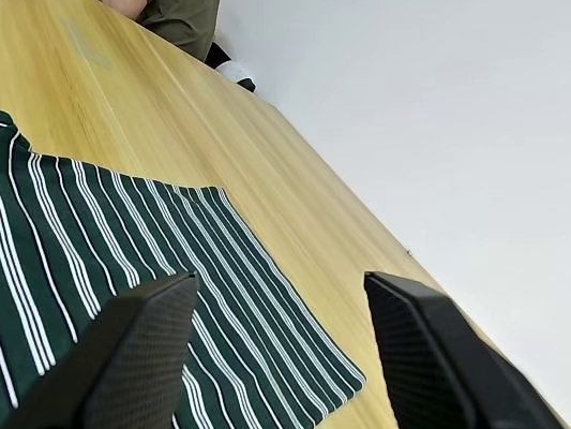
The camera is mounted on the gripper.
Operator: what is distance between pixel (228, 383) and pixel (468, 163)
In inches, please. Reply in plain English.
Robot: Somewhere around 26.0 in.
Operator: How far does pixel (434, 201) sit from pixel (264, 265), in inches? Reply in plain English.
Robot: ~20.0 in
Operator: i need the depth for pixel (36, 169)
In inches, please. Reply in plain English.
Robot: Estimated at 10.4 in.
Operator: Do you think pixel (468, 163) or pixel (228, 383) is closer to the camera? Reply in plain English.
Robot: Pixel (228, 383) is nearer the lens.
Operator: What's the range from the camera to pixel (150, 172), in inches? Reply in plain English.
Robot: Approximately 14.7 in.
